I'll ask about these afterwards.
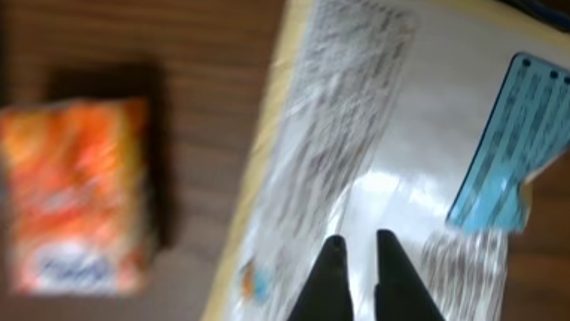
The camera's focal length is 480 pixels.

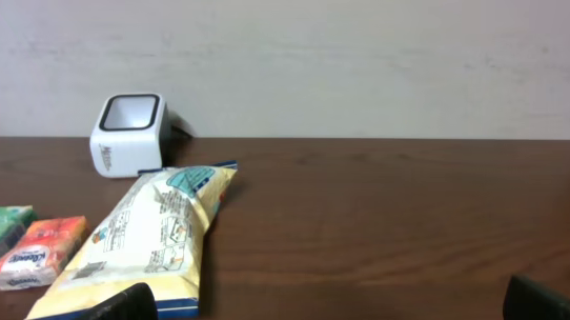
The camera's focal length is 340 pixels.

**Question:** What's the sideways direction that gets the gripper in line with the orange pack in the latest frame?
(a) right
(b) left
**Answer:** b

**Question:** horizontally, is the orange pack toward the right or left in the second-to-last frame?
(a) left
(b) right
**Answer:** a

